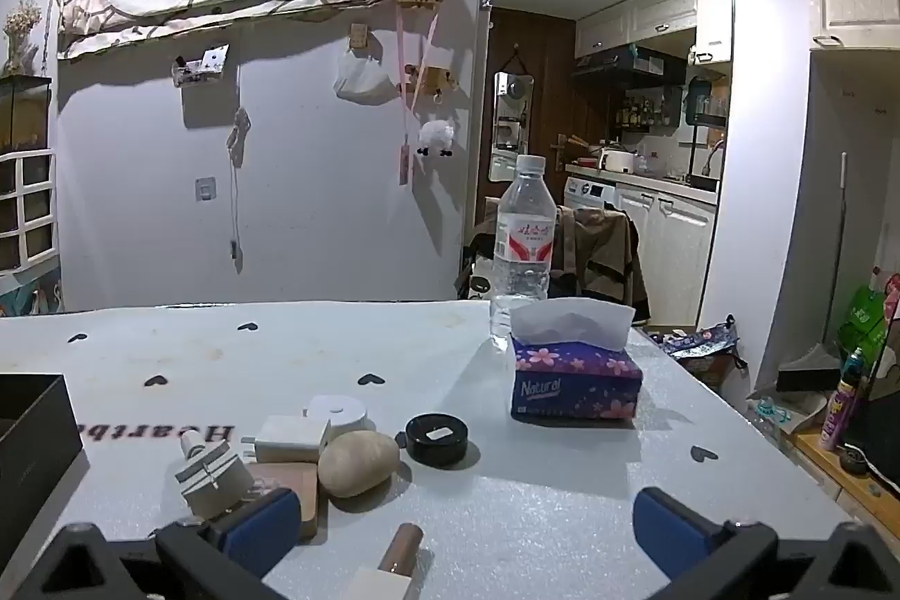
Prompt: Is the statement that the tissue box at x=558, y=379 outsizes the white charger block at x=288, y=438 in real life untrue?
Response: No.

Prompt: Suppose the tissue box at x=558, y=379 and the white charger block at x=288, y=438 traded containers that were each made to measure. Which would end up not fitting, the tissue box at x=558, y=379 or the white charger block at x=288, y=438?
Response: The tissue box.

